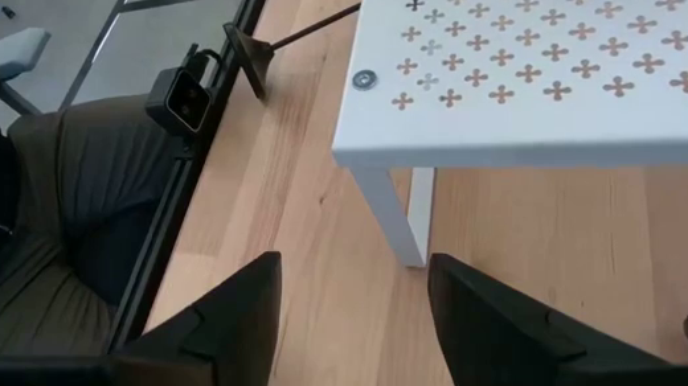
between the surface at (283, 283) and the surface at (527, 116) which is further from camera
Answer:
The surface at (283, 283)
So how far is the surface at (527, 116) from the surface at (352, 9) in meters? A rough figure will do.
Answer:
0.28 m
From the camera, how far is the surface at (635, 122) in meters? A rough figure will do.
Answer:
0.12 m
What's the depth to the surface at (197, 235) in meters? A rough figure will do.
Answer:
0.34 m
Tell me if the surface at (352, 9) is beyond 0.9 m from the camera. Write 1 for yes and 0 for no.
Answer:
0
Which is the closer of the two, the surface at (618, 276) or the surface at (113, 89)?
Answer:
The surface at (618, 276)
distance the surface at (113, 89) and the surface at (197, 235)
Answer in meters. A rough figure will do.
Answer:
1.86 m
